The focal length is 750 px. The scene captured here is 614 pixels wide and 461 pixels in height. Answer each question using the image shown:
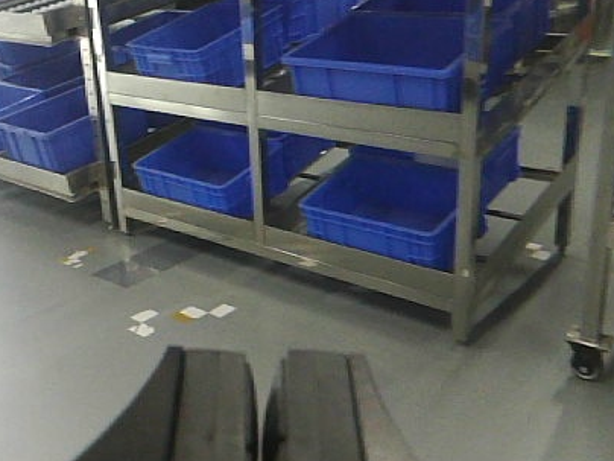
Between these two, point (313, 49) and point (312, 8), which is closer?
point (313, 49)

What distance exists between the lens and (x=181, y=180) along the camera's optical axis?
7.351ft

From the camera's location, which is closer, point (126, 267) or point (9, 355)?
point (9, 355)

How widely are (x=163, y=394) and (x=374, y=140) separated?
5.741ft

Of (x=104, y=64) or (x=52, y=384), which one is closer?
(x=52, y=384)

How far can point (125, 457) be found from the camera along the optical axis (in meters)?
0.082

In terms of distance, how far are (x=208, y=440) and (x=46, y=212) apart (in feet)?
9.300

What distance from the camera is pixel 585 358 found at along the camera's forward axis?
5.587 feet

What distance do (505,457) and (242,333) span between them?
27.98 inches

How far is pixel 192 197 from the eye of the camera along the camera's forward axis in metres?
2.246

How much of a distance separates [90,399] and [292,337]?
52.6 centimetres

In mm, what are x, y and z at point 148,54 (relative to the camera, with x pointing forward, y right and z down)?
(2144, -459, -512)

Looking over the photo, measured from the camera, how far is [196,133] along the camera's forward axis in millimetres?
2528

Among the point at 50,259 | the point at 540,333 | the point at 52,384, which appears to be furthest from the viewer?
the point at 50,259

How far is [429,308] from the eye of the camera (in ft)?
6.662

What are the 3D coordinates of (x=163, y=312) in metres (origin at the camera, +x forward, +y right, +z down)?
(2.013, -0.390, 0.224)

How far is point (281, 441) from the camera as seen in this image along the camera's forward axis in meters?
0.087

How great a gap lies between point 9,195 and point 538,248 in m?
1.987

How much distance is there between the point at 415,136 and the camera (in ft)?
5.750

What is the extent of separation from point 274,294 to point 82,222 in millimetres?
914

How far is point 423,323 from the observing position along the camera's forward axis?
1952 mm

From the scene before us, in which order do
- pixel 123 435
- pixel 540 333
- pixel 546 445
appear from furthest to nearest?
pixel 540 333 > pixel 546 445 > pixel 123 435

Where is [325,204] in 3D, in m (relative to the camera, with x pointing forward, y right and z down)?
(2.069, 0.053, -0.072)
